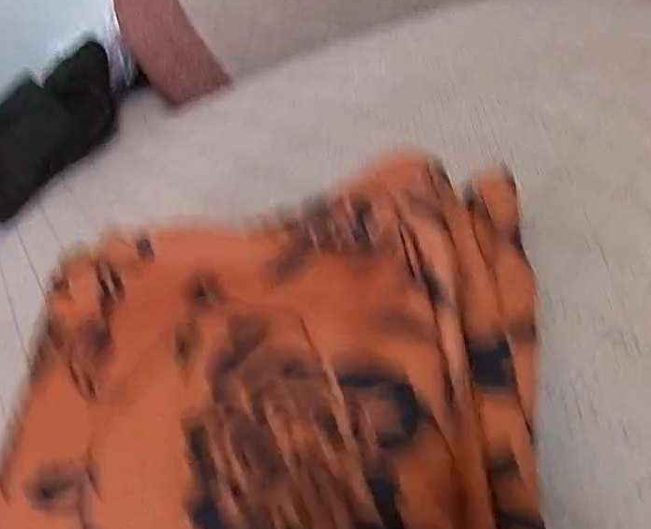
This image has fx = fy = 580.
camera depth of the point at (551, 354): 20.4 centimetres
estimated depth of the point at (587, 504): 16.1 centimetres
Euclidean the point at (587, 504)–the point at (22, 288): 45.6 centimetres
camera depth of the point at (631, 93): 28.7 centimetres
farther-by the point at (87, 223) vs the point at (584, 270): 24.3 centimetres
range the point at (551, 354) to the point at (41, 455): 21.4 centimetres
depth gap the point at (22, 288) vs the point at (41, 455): 23.3 centimetres
